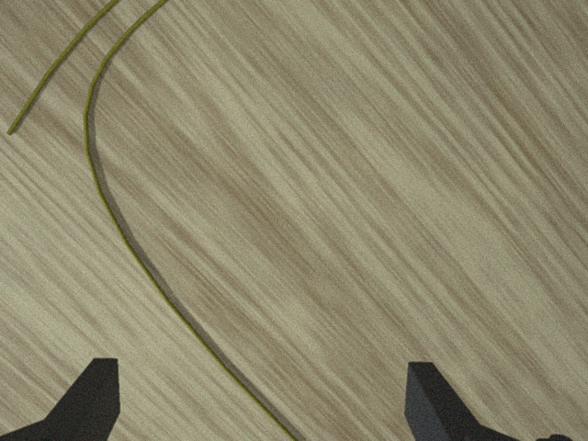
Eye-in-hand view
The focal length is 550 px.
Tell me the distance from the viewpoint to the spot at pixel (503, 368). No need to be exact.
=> 41 centimetres.
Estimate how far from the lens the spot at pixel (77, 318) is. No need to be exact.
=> 38 centimetres.
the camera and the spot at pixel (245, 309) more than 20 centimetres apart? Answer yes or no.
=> Yes.
